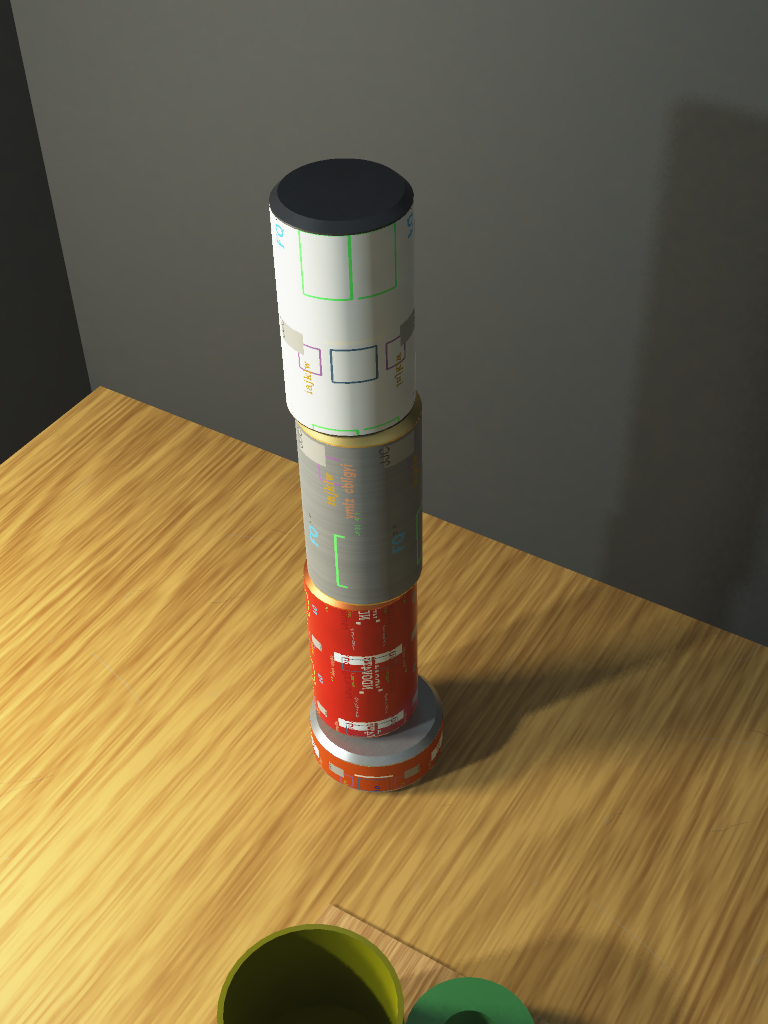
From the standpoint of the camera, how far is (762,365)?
0.799m

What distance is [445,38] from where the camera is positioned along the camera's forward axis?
783 millimetres

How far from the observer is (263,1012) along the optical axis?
0.716m

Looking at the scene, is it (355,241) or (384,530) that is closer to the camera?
(355,241)

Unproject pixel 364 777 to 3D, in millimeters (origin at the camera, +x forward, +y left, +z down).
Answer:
(834, 12, 165)

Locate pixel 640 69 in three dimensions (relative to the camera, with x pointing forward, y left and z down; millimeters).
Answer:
(729, -139, -240)

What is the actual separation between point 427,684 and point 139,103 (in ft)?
1.489

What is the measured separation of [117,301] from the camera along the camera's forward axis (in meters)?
1.092

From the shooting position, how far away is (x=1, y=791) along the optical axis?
0.855 m

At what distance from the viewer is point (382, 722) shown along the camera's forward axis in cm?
82.4

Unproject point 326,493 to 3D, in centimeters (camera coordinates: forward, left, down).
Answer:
(69.8, 3.0, -1.0)

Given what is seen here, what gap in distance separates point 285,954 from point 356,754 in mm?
159

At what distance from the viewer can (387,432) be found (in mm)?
673

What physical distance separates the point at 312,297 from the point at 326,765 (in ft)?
1.146

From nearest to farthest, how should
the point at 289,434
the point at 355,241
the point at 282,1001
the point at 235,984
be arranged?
the point at 355,241 < the point at 235,984 < the point at 282,1001 < the point at 289,434

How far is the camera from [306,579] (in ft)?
2.536

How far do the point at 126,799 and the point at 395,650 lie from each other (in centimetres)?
20.6

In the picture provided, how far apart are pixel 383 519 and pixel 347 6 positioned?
324 mm

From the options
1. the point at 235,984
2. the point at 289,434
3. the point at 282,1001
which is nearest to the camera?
the point at 235,984

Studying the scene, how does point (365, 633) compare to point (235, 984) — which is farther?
point (365, 633)

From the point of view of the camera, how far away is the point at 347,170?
621mm

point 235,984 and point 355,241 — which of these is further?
point 235,984

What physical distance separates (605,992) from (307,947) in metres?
0.175
